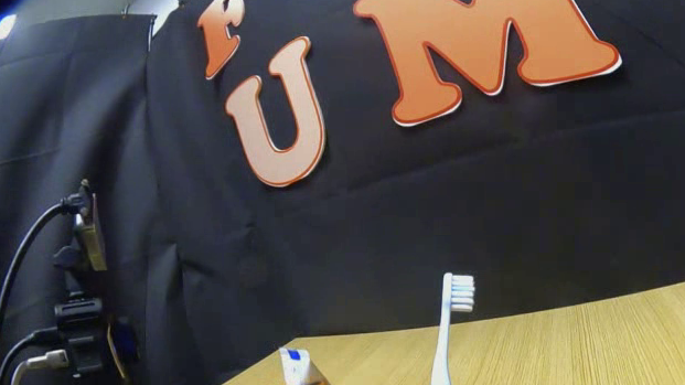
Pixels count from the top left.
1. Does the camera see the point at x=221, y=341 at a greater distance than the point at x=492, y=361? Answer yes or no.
yes
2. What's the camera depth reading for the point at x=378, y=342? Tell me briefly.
Approximately 65.3 cm.
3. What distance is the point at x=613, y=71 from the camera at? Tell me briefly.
I'd say 37.7 cm.
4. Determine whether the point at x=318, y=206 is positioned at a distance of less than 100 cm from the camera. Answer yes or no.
yes
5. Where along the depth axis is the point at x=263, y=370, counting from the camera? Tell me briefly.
Approximately 71.0 cm.
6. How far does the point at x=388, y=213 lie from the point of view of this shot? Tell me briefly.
The point at x=388, y=213 sits about 63.9 cm away.
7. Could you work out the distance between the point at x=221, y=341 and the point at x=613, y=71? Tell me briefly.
Just about 115.3 cm.
